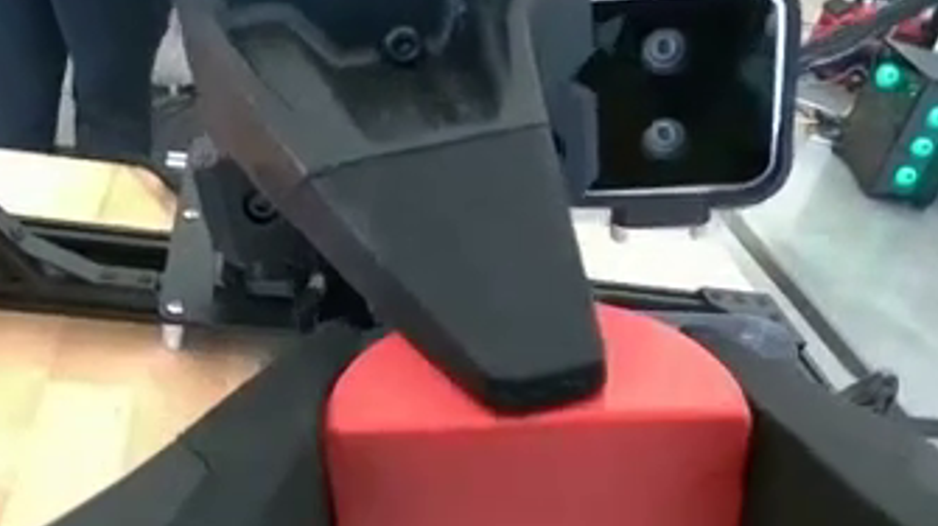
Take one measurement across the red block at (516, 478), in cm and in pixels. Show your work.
Real span ≈ 3.9 cm
Edges: (335, 490), (743, 463)
Span in the image = √((743 − 335)² + (490 − 463)²) = 409 px
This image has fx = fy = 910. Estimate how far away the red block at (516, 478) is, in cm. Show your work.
Depth = focal length × real span ÷ span in the image = 910 × 3.9 ÷ 409 = 8.7 cm
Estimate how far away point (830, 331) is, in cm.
240.9
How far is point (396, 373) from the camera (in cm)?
9.0
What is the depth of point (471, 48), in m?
0.12
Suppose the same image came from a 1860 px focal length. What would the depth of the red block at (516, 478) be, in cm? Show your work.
Depth = focal length × real span ÷ span in the image = 1860 × 3.9 ÷ 409 = 17.7 cm
